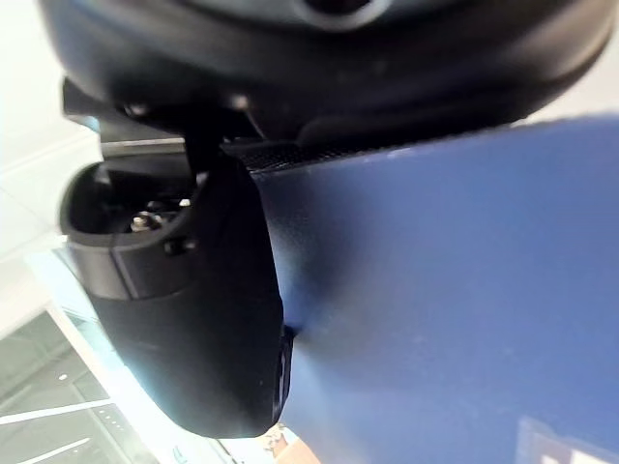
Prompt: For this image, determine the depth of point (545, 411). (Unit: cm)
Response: 7.3

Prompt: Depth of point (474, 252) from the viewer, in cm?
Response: 6.7

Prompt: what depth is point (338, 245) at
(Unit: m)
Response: 0.092

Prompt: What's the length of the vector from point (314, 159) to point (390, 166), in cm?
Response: 1.7

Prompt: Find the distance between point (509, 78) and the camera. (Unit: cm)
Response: 5.2

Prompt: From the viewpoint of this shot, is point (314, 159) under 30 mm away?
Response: no

